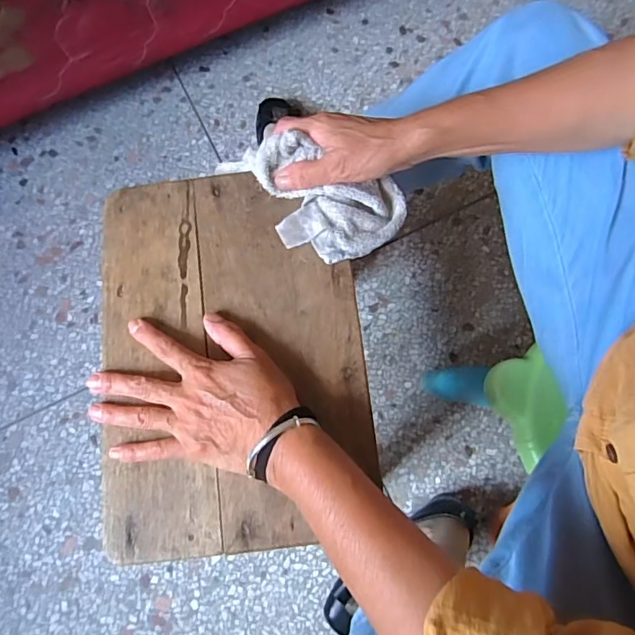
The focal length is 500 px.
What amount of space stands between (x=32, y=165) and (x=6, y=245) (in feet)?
0.483

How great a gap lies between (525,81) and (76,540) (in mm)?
763

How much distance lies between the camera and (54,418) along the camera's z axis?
2.431 feet

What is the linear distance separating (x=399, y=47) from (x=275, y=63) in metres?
0.222

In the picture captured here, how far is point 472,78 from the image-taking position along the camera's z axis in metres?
0.511

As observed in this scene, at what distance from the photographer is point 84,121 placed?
86.3cm

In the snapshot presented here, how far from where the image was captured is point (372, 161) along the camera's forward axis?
1.336ft

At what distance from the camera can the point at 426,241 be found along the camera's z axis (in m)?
0.794

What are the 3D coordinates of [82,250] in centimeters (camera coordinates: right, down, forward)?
(-37.6, -10.8, 80.2)

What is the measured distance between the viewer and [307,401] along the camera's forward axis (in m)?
0.397

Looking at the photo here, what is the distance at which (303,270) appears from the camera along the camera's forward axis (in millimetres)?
424

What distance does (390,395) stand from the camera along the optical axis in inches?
28.97

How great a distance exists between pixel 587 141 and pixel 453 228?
40.6cm

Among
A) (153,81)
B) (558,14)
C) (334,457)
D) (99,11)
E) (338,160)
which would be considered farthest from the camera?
(153,81)

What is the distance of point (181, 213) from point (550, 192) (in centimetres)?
34.2

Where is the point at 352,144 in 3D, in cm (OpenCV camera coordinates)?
(2.8, -14.0, 40.6)

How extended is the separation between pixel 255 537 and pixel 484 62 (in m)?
0.484

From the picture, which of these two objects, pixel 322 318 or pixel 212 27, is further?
pixel 212 27

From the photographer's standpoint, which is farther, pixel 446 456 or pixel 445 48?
pixel 445 48

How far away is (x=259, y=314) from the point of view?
413 millimetres

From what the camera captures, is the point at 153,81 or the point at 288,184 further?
the point at 153,81

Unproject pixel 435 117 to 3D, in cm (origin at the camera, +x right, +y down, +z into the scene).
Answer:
(9.2, -15.6, 39.1)

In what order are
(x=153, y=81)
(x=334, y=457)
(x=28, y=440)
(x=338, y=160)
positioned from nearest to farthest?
(x=334, y=457) → (x=338, y=160) → (x=28, y=440) → (x=153, y=81)
